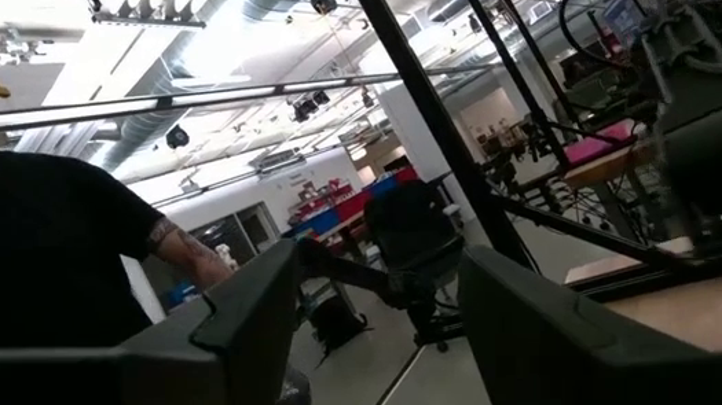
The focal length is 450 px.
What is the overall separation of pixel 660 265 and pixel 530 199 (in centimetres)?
142.0

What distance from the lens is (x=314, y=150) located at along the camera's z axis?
549.9 cm

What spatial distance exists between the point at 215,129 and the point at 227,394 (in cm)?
548.2

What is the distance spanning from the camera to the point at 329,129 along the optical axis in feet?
17.859

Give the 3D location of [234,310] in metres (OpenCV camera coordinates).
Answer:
(-0.020, 0.017, 0.069)

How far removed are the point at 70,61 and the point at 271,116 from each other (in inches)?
110.43

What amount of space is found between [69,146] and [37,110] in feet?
3.636

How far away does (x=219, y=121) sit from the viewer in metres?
5.145

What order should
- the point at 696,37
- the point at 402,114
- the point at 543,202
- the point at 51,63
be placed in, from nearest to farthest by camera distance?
the point at 696,37 < the point at 543,202 < the point at 51,63 < the point at 402,114

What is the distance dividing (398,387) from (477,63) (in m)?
3.865

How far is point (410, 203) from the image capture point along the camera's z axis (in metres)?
3.373

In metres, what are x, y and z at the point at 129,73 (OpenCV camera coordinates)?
(-1.595, -0.892, 2.958)

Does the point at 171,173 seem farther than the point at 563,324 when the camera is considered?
Yes

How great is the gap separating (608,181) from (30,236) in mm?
1923

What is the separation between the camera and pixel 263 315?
0.076 meters

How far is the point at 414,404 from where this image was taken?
2545 millimetres

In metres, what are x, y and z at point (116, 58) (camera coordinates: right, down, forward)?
(-1.563, -0.921, 2.724)

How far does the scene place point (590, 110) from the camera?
2.843 m

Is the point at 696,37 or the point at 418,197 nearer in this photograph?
the point at 696,37

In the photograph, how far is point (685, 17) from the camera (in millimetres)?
375

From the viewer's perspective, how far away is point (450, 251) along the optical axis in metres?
3.123

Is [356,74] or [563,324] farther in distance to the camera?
[356,74]

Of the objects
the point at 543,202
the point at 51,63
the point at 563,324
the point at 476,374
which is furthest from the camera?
the point at 51,63
